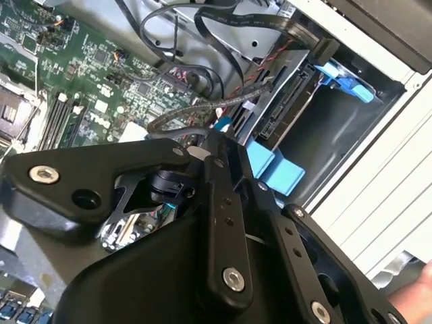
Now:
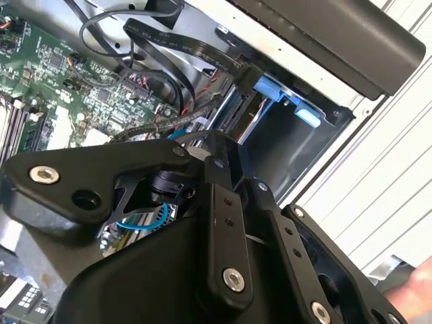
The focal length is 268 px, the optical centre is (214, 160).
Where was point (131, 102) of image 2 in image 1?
[171, 95]
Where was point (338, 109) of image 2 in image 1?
[389, 85]
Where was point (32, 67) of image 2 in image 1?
[77, 62]
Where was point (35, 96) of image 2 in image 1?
[77, 90]
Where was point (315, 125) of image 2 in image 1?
[368, 101]
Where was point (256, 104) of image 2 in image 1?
[313, 83]
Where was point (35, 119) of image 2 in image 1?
[77, 112]
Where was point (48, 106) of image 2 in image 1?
[88, 100]
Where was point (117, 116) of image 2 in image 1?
[155, 109]
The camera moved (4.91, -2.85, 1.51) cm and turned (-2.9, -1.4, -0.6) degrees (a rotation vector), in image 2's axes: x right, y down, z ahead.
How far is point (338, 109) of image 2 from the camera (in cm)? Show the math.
Match in image 1: (389, 85)
Lens distortion: small
With the camera's turn undone = (389, 85) rotated by (2.9, 1.4, 0.6) degrees = (402, 71)
Disparity in x = 402 - 338 = 64 px
Pixels from centre = 402 - 214 = 188 px
Depth = (focal length * move right - pixels from centre * move ahead) / disparity = (268 * 4.91 - 188 * 1.51) / 64 = (1315.88 - 283.88) / 64 = 1032 / 64 = 16.1 cm
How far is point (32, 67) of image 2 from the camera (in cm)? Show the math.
Match in image 1: (77, 62)
Lens distortion: small
With the camera's turn undone = (77, 62) rotated by (2.9, 1.4, 0.6) degrees = (84, 46)
Disparity in x = 84 - 32 = 52 px
Pixels from centre = 84 - 214 = -130 px
Depth = (focal length * move right - pixels from centre * move ahead) / disparity = (268 * 4.91 - (-130) * 1.51) / 52 = (1315.88 - (-196.3)) / 52 = 1512.18 / 52 = 29.1 cm
